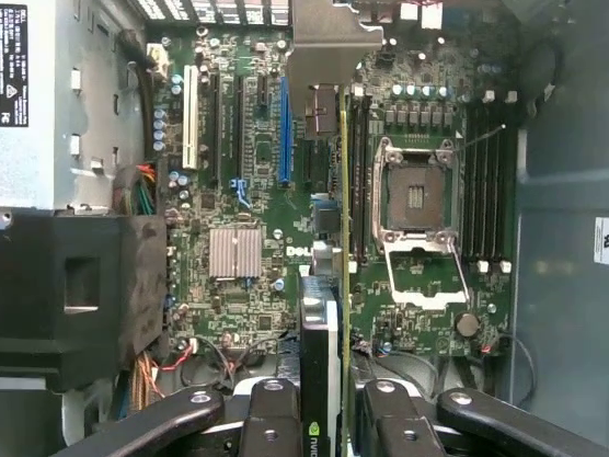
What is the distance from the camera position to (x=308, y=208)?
0.380 m

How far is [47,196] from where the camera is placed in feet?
0.749

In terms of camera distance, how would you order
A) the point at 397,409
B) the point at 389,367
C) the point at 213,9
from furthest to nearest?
the point at 389,367
the point at 213,9
the point at 397,409

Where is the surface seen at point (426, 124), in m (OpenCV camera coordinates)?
(0.107, -0.092, 0.378)

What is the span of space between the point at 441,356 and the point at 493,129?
0.210m

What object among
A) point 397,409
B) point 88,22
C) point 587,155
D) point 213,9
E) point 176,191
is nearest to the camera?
point 397,409

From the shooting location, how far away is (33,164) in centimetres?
22.7

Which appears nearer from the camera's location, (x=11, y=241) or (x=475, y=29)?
(x=11, y=241)

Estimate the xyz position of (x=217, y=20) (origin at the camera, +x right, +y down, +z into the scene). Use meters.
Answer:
(-0.074, -0.176, 0.360)

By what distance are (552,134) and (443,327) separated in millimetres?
186

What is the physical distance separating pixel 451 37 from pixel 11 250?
371mm

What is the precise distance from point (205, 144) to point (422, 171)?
0.192 meters

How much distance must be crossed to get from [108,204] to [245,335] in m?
0.164

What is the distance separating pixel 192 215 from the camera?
376 mm

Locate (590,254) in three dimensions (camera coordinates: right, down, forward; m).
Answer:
(0.195, 0.018, 0.292)

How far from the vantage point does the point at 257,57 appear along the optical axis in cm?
37.2

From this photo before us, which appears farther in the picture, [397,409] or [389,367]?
[389,367]

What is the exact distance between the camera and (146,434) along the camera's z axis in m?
0.084

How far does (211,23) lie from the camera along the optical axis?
1.197 feet

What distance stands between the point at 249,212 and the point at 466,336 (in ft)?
0.739

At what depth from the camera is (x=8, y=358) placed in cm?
23.6

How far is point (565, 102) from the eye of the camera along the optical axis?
323 millimetres

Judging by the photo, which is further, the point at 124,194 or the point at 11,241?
the point at 124,194
